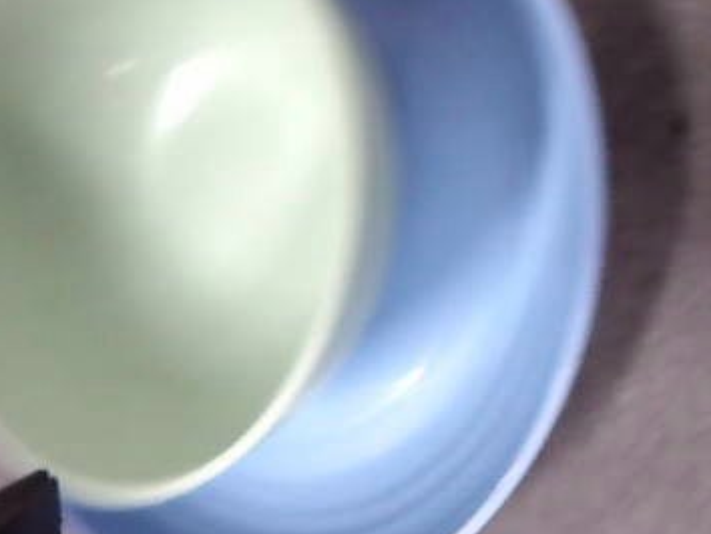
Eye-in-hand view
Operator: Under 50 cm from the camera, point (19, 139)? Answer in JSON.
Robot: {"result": true}
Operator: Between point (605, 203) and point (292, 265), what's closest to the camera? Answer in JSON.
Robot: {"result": "point (605, 203)"}
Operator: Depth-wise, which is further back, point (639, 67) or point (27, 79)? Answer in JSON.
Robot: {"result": "point (27, 79)"}
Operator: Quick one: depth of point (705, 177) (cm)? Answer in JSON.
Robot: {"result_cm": 19.8}
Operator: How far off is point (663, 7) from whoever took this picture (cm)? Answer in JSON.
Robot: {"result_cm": 20.2}
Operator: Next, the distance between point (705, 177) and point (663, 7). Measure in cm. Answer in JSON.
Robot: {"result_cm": 4.0}
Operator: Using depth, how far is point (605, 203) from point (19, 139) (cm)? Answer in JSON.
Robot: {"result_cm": 15.2}
